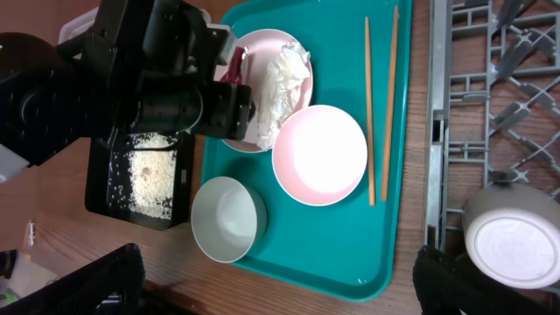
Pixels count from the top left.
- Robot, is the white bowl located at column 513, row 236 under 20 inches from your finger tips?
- Yes
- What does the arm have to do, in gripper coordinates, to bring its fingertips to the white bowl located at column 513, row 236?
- Right 6.4 inches / down 2.4 inches / forward 3.3 inches
